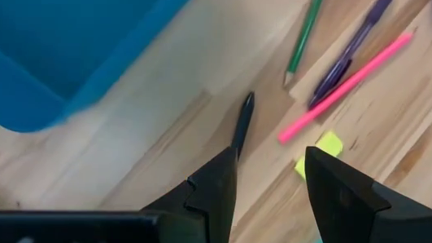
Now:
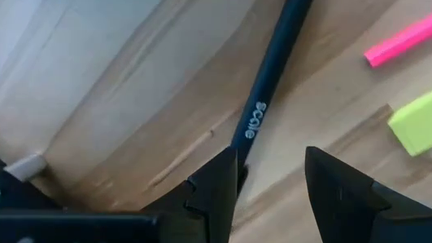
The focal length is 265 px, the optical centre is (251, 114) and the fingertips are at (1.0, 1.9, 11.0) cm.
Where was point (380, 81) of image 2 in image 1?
[287, 149]
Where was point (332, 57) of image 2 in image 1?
[263, 140]
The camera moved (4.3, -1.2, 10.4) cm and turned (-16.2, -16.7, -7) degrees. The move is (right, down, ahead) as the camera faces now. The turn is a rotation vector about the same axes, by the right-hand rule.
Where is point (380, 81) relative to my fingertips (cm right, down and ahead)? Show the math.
Same point in image 1: (287, 149)
Lens distortion: small
Corrected for the turn = (287, 149) rotated by (16.2, 16.7, 7) degrees = (371, 83)
Parallax in x = 371 − 380 = -9 px, too small to triangulate
Estimated depth ≈ 11.4 cm
Right of the camera = (x − centre x) × depth ÷ focal length = (380 − 251) × 11.4 ÷ 265 = 5.5 cm
Down from the camera = (y − centre y) × depth ÷ focal length = (81 − 114) × 11.4 ÷ 265 = -1.4 cm
Offset = (right, down, depth) − fingertips = (5.5, -1.4, 11.4) − (1.0, 1.9, 11.0) = (4.5, -3.3, 0.4) cm
If I closed now, would that point be between the fingertips? no
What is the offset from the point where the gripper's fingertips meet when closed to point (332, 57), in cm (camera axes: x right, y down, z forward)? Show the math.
Same point in image 1: (263, 140)
Lens distortion: small
Corrected for the turn = (263, 140) rotated by (16.2, 16.7, 7) degrees = (346, 70)
Parallax in x = 346 − 332 = 14 px
Pixels from centre = 346 − 251 = 95 px
Depth = (focal length × move right − pixels from centre × move ahead) ÷ parallax = (265 × 4.3 − 95 × 10.4) ÷ 14 = (1139.5 − 988) ÷ 14 = 151.5 ÷ 14 = 10.8 cm
Right of the camera = (x − centre x) × depth ÷ focal length = (332 − 251) × 10.8 ÷ 265 = 3.3 cm
Down from the camera = (y − centre y) × depth ÷ focal length = (57 − 114) × 10.8 ÷ 265 = -2.3 cm
Offset = (right, down, depth) − fingertips = (3.3, -2.3, 10.8) − (1.0, 1.9, 11.0) = (2.3, -4.2, -0.2) cm
If I closed now, would that point be between the fingertips? no
